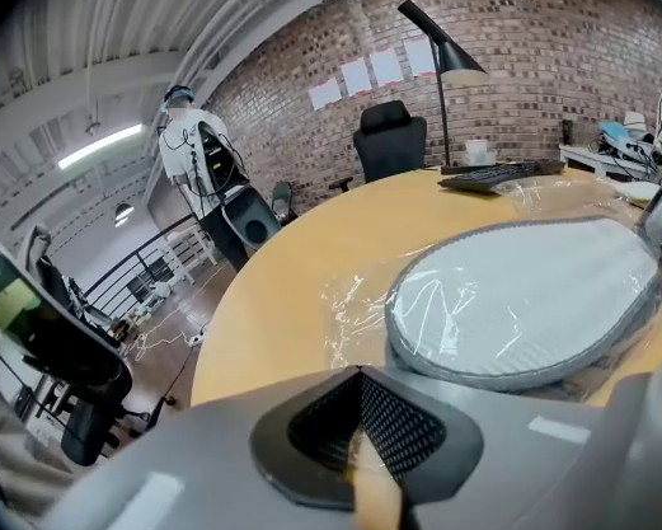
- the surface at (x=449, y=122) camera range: 1.143 meters
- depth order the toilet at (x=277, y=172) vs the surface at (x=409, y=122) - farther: can't see any toilet
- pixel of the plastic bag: (x=343, y=312)
